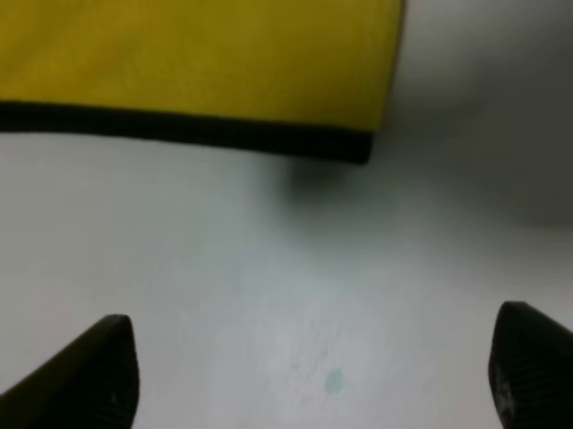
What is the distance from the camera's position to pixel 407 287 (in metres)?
0.173

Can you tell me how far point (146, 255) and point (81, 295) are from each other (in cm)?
3.1

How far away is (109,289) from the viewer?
7.59 inches

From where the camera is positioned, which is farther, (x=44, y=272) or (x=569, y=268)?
(x=44, y=272)

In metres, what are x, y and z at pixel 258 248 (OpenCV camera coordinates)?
(-0.009, 0.012, 0.179)

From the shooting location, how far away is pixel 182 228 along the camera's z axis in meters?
0.185

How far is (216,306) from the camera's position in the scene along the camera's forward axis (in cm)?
18.4

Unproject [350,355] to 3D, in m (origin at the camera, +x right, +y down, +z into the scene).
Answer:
(0.021, 0.046, 0.176)

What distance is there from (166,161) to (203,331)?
0.059 metres

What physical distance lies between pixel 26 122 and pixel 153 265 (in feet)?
0.224

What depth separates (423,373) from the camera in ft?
0.567

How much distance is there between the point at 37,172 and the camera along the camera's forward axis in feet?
0.645

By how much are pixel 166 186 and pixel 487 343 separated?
0.376 feet

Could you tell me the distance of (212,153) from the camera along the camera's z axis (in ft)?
0.589

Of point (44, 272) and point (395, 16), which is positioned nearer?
point (395, 16)

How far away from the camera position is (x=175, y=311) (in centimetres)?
18.8

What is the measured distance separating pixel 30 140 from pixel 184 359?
0.095 metres

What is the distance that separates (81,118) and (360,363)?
0.408 ft

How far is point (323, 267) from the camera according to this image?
0.574 ft

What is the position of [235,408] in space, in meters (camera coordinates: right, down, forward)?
(-0.017, 0.068, 0.189)
